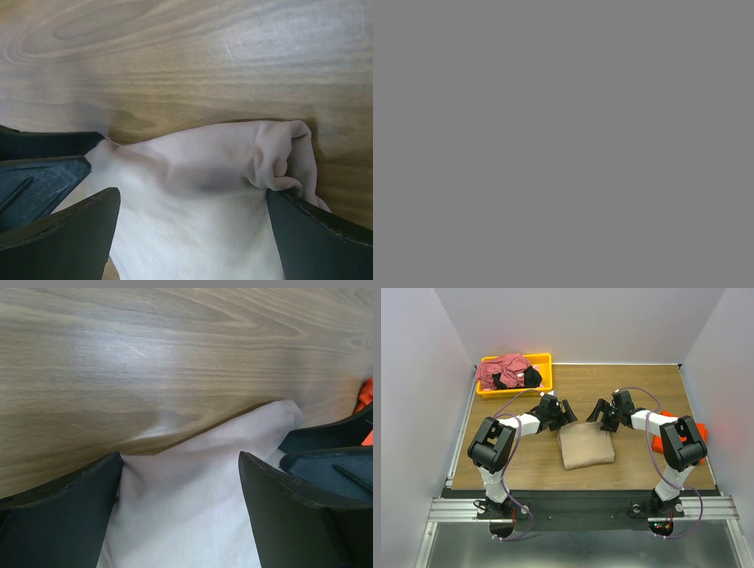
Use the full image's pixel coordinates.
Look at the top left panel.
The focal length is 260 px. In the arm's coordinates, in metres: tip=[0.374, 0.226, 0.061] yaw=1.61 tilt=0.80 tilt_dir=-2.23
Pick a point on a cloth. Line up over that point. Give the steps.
Cloth: at (201, 261)
Where the gripper would land: (207, 183)
Error right in the image ~ -0.007 m
Error up in the image ~ -0.067 m
Image right, in the arm's axes = (cos(yaw), sin(yaw)) = (cos(1.61), sin(1.61)) = (-0.039, 0.999)
Image up, in the arm's axes = (-sin(yaw), cos(yaw)) = (-0.999, -0.039)
Move = error right * image right + error up * image up = -0.007 * (-0.039, 0.999) + (-0.067) * (-0.999, -0.039) = (0.067, -0.004) m
Goal = tip + move = (0.374, 0.226) + (0.067, -0.004) = (0.441, 0.222) m
Distance to move = sqrt(0.067**2 + (-0.004)**2) = 0.067 m
Lined up to begin with (within 0.02 m)? 0.067 >= 0.02, so no
